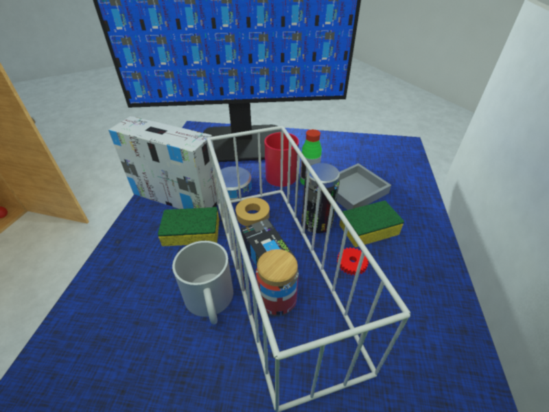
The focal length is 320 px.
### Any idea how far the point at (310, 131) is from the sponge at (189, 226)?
Around 31.6 cm, point to point.

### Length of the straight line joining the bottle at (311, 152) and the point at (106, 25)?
Around 49.8 cm, point to point.

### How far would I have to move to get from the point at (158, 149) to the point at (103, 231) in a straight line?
That's roughly 121.4 cm.

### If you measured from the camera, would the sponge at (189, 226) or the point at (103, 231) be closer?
The nearer one is the sponge at (189, 226).

